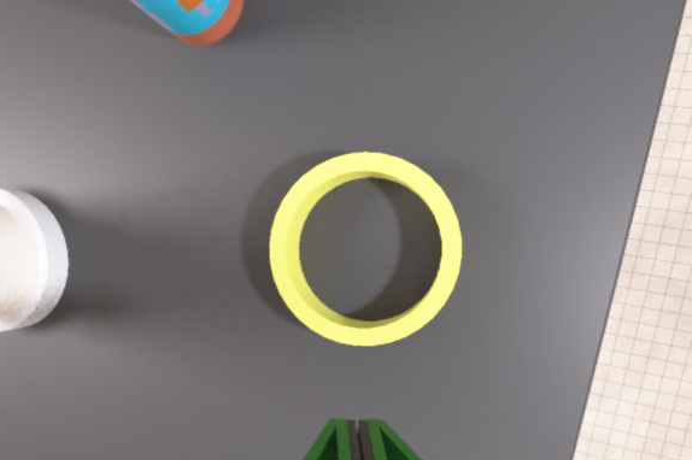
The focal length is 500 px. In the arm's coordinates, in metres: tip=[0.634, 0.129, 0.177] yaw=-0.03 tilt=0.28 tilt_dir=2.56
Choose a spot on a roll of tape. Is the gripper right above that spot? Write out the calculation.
Roll of tape: at (291, 239)
Going straight down, the gripper lands at: (399, 341)
Error right in the picture ≈ -0.056 m
Error up in the picture ≈ 0.053 m
Picture right, in the arm's axes = (cos(yaw), sin(yaw)) = (cos(-0.03), sin(-0.03)) = (1.000, -0.030)
Picture up, in the arm's axes = (-sin(yaw), cos(yaw)) = (0.030, 1.000)
Move = error right × picture right + error up × picture up = -0.056 × (1.000, -0.030) + 0.053 × (0.030, 1.000) = (-0.054, 0.055) m
New position = tip + move = (0.634, 0.129) + (-0.054, 0.055) = (0.580, 0.184) m
Distance to move = √((-0.054)² + 0.055²) = 0.077 m
Lined up (within 0.02 m)? 0.077 ≥ 0.02, so no
